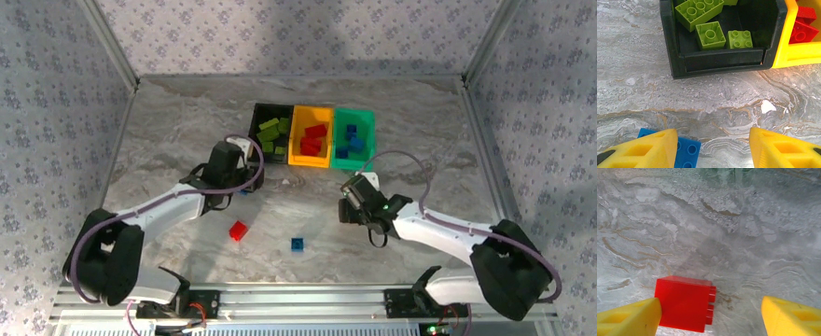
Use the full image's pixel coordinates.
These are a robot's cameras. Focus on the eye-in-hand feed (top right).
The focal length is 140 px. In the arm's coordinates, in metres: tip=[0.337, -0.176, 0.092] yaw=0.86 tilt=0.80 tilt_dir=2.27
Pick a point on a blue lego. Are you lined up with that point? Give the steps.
Blue lego: at (687, 151)
Where the gripper would land, going straight down: (702, 134)
Gap right in the image ≈ -0.017 m
Gap up in the image ≈ -0.014 m
Image right, in the arm's axes = (cos(yaw), sin(yaw)) = (cos(0.86), sin(0.86)) = (0.652, 0.758)
Image up, in the arm's axes = (-sin(yaw), cos(yaw)) = (-0.758, 0.652)
Move = gap right · image right + gap up · image up = -0.017 · (0.652, 0.758) + (-0.014) · (-0.758, 0.652) = (0.000, -0.022) m
Goal = tip + move = (0.337, -0.176) + (0.000, -0.022) = (0.337, -0.198) m
Length of the move = √(0.000² + (-0.022)²) = 0.022 m
Lined up (within 0.02 m)? 0.022 ≥ 0.02, so no
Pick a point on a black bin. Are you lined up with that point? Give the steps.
Black bin: at (719, 61)
Where the gripper would land, going straight down: (702, 134)
Gap right in the image ≈ 0.014 m
Gap up in the image ≈ 0.077 m
Image right, in the arm's axes = (cos(yaw), sin(yaw)) = (cos(0.86), sin(0.86)) = (0.652, 0.758)
Image up, in the arm's axes = (-sin(yaw), cos(yaw)) = (-0.758, 0.652)
Move = gap right · image right + gap up · image up = 0.014 · (0.652, 0.758) + 0.077 · (-0.758, 0.652) = (-0.049, 0.061) m
Goal = tip + move = (0.337, -0.176) + (-0.049, 0.061) = (0.288, -0.115) m
Length of the move = √((-0.049)² + 0.061²) = 0.078 m
Lined up (within 0.02 m)? 0.078 ≥ 0.02, so no
